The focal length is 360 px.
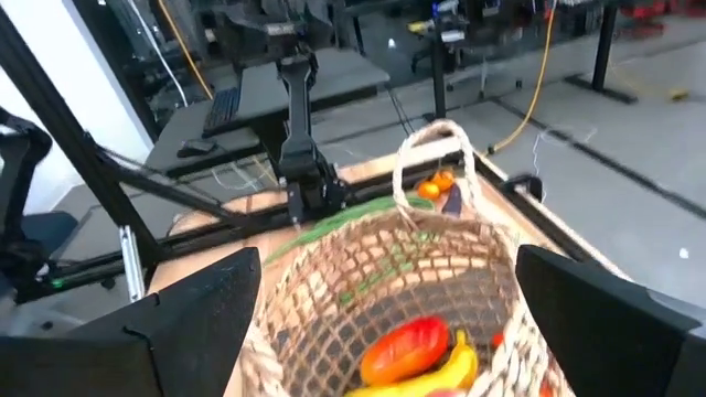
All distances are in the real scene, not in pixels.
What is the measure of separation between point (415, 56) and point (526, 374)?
375.4 cm

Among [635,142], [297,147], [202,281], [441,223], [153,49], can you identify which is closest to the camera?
[202,281]

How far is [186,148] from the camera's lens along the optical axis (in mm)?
1047

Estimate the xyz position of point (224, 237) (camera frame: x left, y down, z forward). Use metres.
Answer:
(0.292, 0.085, 0.769)

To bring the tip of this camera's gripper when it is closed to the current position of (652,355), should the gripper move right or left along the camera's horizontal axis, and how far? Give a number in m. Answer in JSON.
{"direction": "right", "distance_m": 0.041}

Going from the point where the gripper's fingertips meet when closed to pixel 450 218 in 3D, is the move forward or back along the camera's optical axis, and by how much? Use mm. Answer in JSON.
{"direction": "forward", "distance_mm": 266}

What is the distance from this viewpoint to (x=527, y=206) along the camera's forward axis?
25.90 inches

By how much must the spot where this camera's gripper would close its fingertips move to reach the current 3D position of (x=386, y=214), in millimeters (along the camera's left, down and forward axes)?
(-21, 1, 317)

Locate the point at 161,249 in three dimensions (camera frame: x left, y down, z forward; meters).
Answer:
(0.429, 0.112, 0.769)

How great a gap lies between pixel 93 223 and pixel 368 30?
2.853 meters

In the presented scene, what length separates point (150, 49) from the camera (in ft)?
10.900

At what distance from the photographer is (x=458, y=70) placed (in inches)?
139.31

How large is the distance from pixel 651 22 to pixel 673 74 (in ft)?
4.219

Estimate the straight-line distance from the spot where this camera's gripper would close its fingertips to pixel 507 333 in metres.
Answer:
0.154

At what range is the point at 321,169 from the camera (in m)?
0.743

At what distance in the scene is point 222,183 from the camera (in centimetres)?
273.9

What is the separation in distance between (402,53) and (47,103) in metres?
3.426

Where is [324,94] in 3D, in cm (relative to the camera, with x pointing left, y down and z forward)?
(10.3, -30.4, 104.9)

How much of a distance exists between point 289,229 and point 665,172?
2.168 metres

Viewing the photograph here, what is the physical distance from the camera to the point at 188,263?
749 millimetres

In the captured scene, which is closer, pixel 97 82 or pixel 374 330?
pixel 374 330

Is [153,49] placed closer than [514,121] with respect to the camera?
No

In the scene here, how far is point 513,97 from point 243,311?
333.4cm

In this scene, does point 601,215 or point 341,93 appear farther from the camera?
point 601,215

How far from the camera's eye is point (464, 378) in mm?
367

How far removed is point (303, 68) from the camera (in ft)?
2.481

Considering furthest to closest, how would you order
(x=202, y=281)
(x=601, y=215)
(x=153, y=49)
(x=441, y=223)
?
(x=153, y=49) → (x=601, y=215) → (x=441, y=223) → (x=202, y=281)
